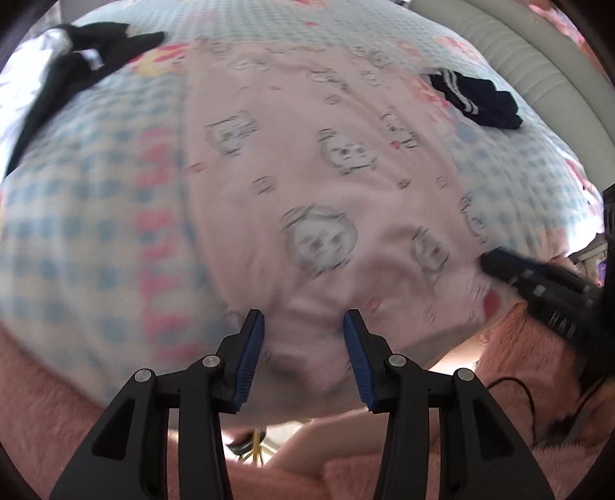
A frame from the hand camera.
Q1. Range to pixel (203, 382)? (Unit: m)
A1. Approximately 0.065 metres

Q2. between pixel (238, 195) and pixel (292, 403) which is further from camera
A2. Pixel (238, 195)

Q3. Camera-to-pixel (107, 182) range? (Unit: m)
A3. Approximately 0.121 metres

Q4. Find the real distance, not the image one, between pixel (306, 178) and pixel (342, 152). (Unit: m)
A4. Approximately 0.041 metres

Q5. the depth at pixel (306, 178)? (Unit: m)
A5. Approximately 0.149 metres

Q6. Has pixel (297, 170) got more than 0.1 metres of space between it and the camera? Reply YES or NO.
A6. YES

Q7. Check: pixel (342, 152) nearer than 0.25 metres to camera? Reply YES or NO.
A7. YES

